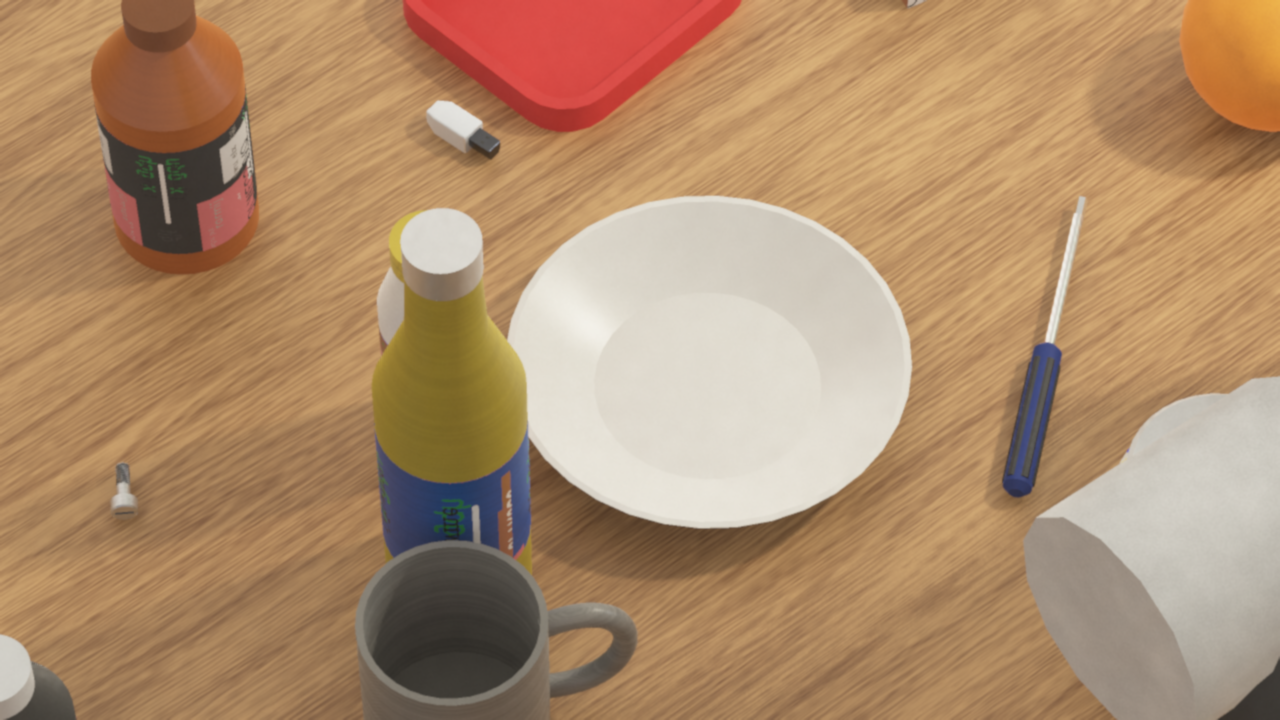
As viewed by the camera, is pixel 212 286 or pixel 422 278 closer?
pixel 422 278

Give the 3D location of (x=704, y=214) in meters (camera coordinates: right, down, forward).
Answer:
(0.028, -0.063, 1.787)

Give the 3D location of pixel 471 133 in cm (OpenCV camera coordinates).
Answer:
(-7.4, -10.0, 182.5)

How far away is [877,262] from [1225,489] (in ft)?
1.579

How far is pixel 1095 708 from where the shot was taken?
1.671 meters

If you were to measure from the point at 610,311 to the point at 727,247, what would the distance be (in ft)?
0.193

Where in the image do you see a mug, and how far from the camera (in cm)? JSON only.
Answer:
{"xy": [471, 638], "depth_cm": 167.0}

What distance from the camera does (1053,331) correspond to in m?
1.767

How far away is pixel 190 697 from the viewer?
1.671m

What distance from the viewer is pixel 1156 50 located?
6.131 feet

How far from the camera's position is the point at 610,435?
174.0cm

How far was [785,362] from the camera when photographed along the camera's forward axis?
5.784 feet

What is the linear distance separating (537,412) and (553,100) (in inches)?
6.69

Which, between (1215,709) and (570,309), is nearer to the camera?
(1215,709)

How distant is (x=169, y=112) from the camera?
1708 millimetres

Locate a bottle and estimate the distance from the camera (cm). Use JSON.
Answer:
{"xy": [175, 138], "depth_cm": 171.5}

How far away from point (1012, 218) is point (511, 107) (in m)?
0.229

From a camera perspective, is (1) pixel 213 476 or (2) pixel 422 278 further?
(1) pixel 213 476

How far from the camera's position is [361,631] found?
5.222 ft
